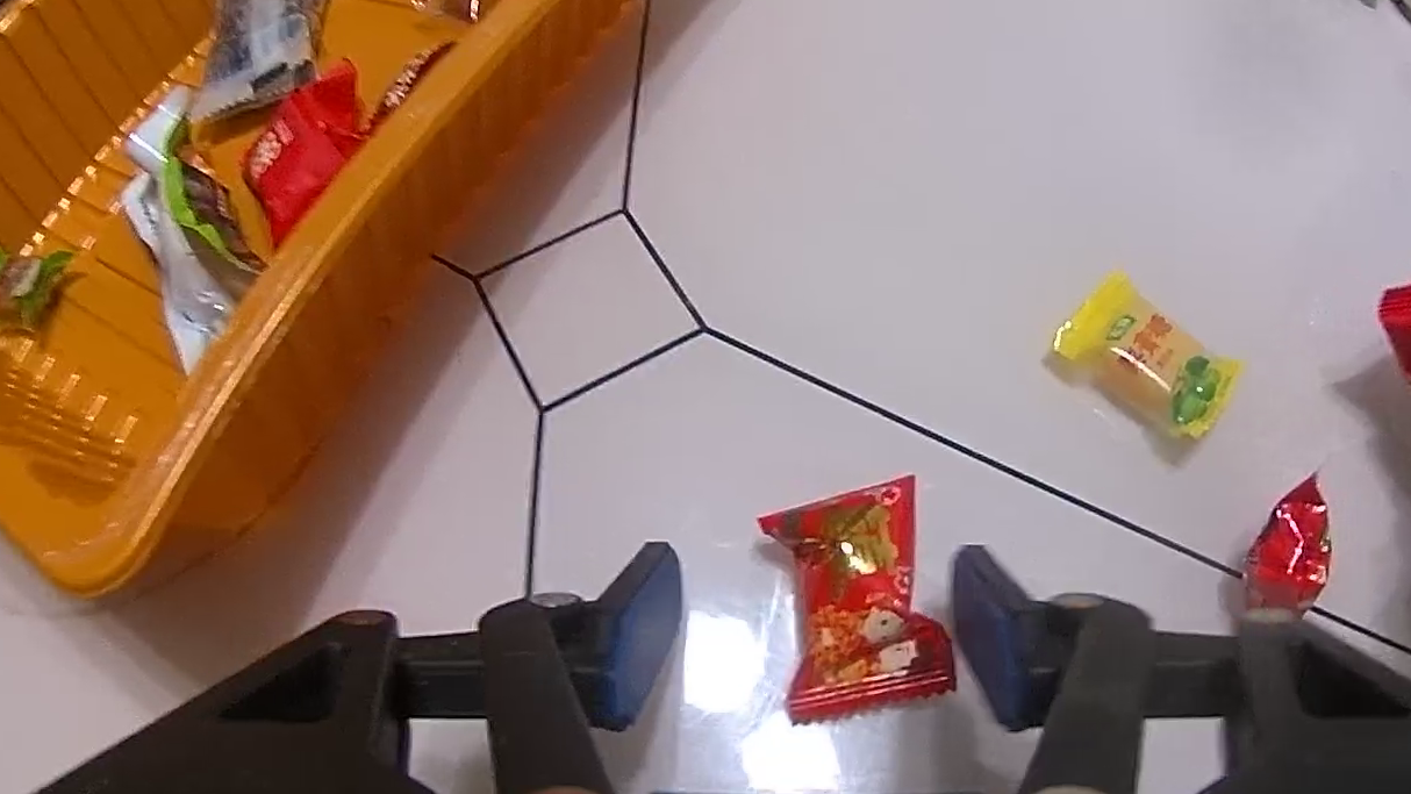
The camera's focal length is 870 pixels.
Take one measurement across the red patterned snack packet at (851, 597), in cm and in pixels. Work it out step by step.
Physical size: about 4.3 cm
Endpoints: (830, 499), (876, 707)
Size in pixels = sqrt((876 - 830)^2 + (707 - 499)^2) = 213 px
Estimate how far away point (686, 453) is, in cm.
19.4
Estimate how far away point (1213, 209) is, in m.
0.251
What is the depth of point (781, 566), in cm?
18.3
